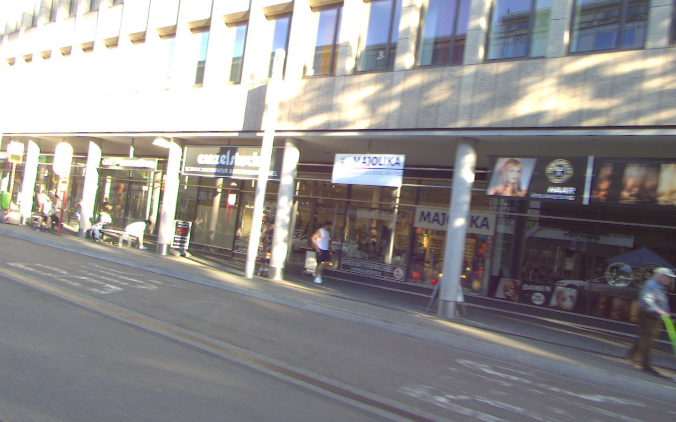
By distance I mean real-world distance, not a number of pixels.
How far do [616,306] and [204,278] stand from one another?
32.6 feet

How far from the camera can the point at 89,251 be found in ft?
45.2

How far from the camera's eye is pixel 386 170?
1098 centimetres

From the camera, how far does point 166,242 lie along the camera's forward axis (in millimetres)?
15506

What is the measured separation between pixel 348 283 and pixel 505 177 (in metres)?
6.54

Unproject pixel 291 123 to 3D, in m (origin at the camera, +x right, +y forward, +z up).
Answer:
(-1.23, 12.41, 2.26)

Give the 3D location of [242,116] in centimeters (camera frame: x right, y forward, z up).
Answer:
(-276, 1355, 263)

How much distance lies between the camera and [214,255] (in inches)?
733

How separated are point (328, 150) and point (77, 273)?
23.4 ft

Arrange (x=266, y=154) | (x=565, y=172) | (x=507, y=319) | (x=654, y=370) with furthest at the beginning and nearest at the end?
(x=266, y=154) → (x=507, y=319) → (x=565, y=172) → (x=654, y=370)

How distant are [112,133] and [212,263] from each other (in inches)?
245

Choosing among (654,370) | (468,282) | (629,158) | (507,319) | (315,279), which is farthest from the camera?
(468,282)

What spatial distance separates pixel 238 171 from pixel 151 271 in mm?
3795

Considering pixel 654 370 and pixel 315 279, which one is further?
pixel 315 279

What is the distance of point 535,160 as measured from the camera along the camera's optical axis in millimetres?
8981

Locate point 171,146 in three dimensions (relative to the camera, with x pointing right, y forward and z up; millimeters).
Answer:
(-5535, 15700, 2055)

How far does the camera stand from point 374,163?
36.8 ft

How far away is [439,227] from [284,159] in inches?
194

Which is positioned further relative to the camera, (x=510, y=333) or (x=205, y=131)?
(x=205, y=131)

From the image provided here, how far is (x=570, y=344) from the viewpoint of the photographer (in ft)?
26.7

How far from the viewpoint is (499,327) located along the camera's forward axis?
29.8 ft

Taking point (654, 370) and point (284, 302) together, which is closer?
point (654, 370)

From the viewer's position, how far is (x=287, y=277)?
14.0 m
